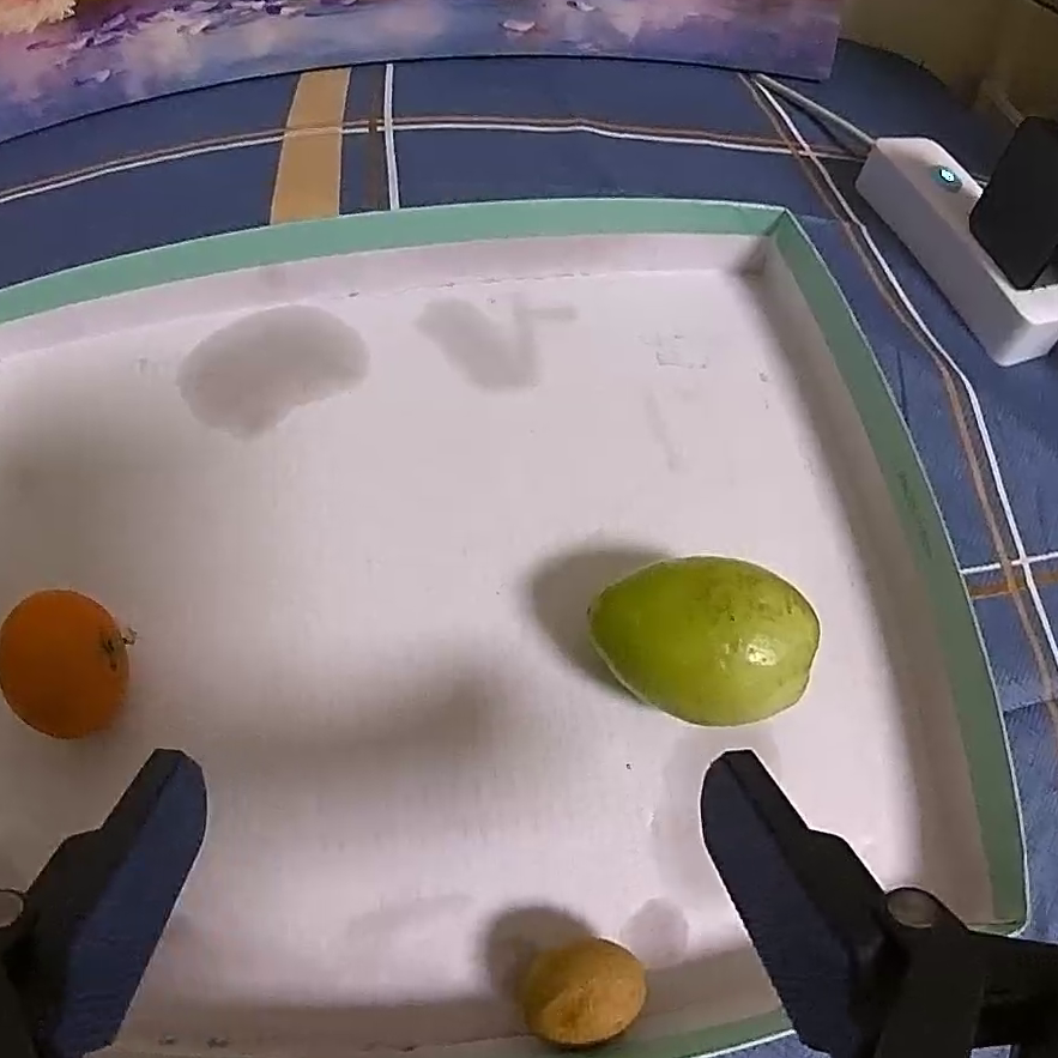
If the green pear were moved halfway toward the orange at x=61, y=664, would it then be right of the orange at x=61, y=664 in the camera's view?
yes

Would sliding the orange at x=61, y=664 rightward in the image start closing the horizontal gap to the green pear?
yes

